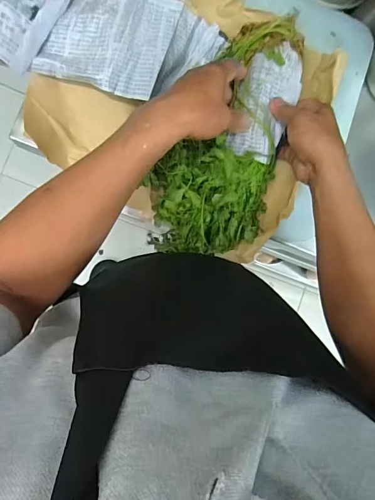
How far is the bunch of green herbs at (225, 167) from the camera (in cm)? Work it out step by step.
Endpoints: (256, 24), (188, 252)
Real size ~ 29.5 cm
Size in pixels = sqrt((256 - 188)**2 + (252 - 24)**2) = 238 px
Focal length ~ 360 px
Depth = focal length * real size / size in pixels = 360 * 29.5 / 238 = 44.6 cm
